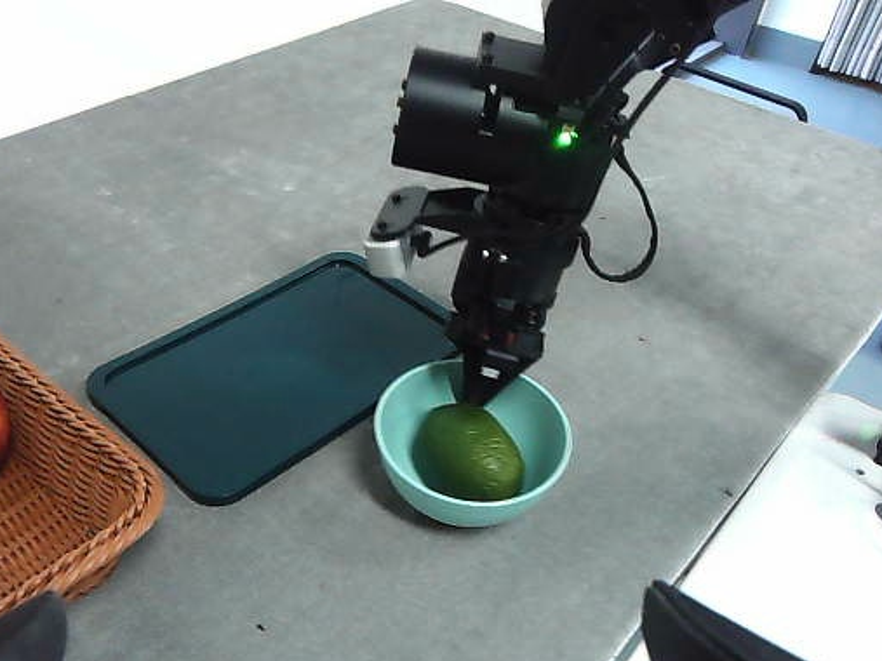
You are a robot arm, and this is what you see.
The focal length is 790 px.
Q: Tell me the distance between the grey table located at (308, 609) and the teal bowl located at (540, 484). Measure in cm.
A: The distance separating the grey table located at (308, 609) and the teal bowl located at (540, 484) is roughly 15.8 centimetres.
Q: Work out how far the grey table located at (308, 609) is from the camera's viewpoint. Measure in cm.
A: The z-distance from the camera to the grey table located at (308, 609) is 45.6 centimetres.
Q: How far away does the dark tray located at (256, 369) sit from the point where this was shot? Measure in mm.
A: The dark tray located at (256, 369) is at a depth of 595 millimetres.
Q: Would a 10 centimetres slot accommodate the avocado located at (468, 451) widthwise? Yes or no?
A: yes
